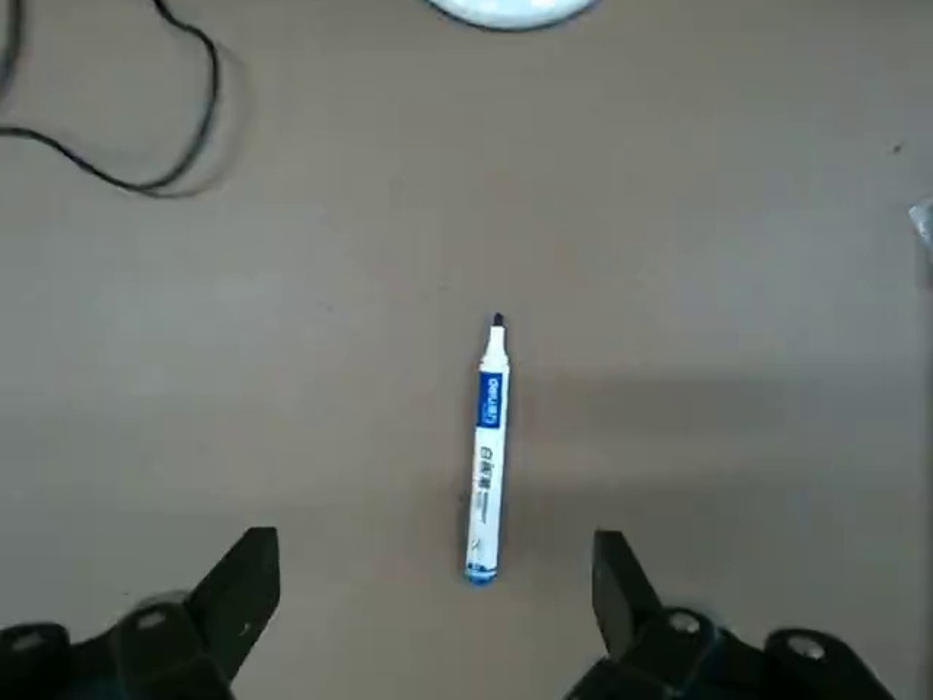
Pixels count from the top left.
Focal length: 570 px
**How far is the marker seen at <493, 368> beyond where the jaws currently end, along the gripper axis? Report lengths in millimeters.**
135 mm

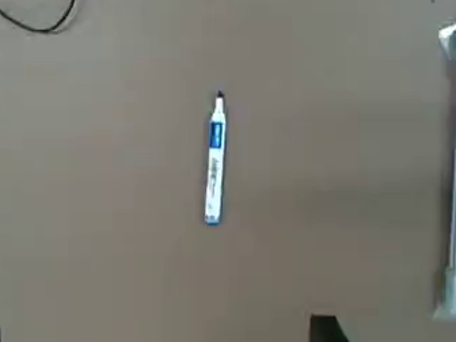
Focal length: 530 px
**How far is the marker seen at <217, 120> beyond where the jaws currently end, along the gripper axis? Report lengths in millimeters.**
394 mm

